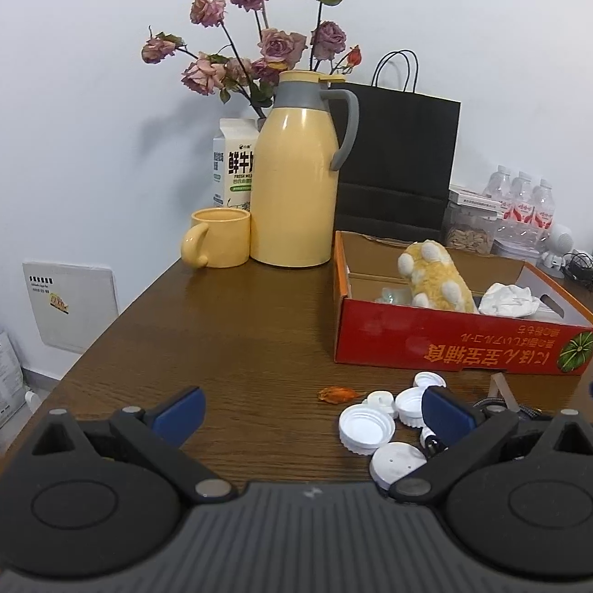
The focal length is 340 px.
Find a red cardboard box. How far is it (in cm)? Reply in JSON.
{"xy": [453, 351], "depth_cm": 31.2}
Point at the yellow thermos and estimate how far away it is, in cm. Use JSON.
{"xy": [296, 183], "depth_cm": 48.0}
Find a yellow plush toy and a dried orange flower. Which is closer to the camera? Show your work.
Yellow plush toy: at (442, 276), depth: about 31.0 cm
Dried orange flower: at (337, 395), depth: about 27.3 cm
Compare the depths: 27.3 < 31.0
Answer: dried orange flower
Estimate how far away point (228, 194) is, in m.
0.57
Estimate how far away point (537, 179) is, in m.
0.67
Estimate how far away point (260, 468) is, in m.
0.21
